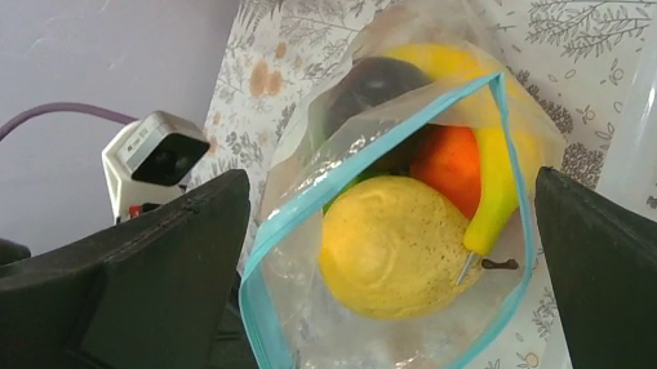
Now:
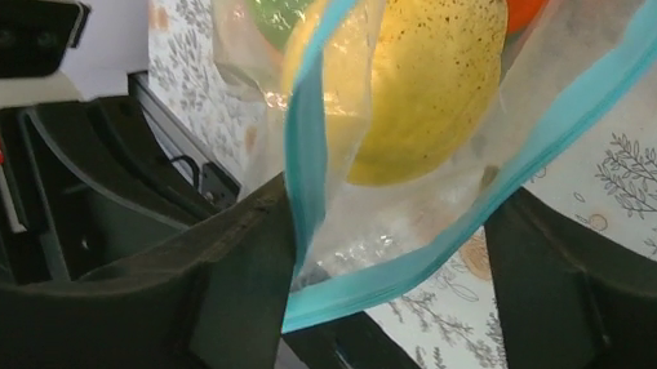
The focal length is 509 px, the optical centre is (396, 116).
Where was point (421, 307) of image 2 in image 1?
out of view
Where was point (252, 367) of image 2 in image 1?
on the gripper
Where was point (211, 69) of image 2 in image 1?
hidden
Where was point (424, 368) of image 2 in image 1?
out of view
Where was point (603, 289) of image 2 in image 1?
on the gripper
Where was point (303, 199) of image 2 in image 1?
moved
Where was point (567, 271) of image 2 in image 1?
on the gripper
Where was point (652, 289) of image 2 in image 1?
on the gripper
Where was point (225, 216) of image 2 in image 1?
on the gripper
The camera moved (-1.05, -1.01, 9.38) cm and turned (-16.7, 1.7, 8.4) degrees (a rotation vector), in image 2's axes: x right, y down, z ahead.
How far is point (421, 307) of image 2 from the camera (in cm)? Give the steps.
Same point in image 1: out of view, so can't triangulate
Depth by eye ≈ 34.8 cm
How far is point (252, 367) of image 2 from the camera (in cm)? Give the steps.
Same point in image 1: it moves with the camera, so can't triangulate
Depth by eye ≈ 9.9 cm
